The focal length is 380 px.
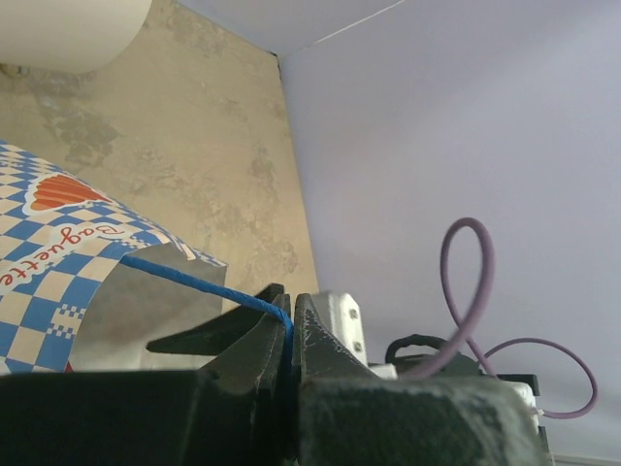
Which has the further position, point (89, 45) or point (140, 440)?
point (89, 45)

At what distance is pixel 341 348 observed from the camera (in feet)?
0.294

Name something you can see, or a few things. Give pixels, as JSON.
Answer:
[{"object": "blue cord handle", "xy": [194, 282]}]

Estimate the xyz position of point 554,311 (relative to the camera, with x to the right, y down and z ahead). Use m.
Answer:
(0.481, 0.151, 0.751)

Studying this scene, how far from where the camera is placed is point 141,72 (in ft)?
1.956

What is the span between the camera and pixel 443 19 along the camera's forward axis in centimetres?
81.7

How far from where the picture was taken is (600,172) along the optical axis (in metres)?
0.696

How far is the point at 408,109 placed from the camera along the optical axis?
868 mm

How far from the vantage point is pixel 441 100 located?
831mm

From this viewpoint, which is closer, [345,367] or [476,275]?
[345,367]

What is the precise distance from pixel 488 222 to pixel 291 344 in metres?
0.802

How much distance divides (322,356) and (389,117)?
87.9 centimetres

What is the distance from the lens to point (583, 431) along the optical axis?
0.740 meters

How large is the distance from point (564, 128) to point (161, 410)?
2.876 ft

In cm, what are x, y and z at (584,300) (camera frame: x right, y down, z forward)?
(52.3, 12.5, 72.5)

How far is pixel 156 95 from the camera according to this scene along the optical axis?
0.616 m

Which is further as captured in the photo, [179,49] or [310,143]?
[310,143]

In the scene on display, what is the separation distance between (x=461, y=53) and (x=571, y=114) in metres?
0.254
